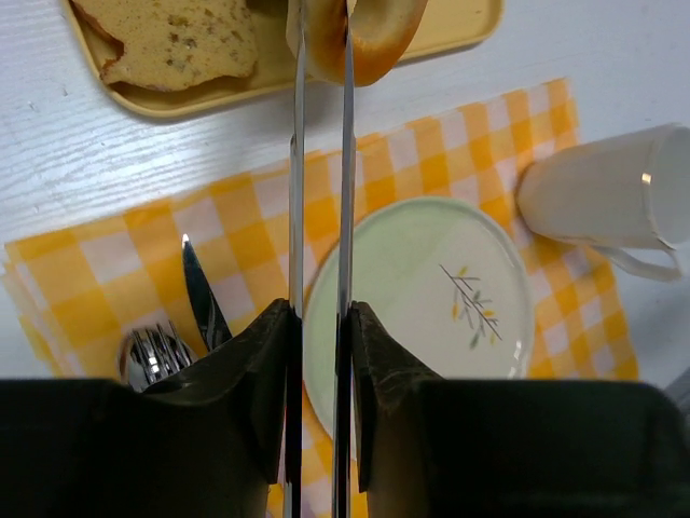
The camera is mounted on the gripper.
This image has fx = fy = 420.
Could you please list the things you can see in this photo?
There is bread on a yellow tray, a plate, a white mug, a knife, a fork, a checkered cloth and a gripper.
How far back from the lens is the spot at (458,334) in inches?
14 inches
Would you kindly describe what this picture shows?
A gripper with two long, thin fingers reaches over a table setting on a yellow and white checkered cloth towards bread on a tray.
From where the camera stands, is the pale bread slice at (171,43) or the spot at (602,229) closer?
The pale bread slice at (171,43)
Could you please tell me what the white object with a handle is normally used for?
Holding drinks
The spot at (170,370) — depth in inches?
10 inches
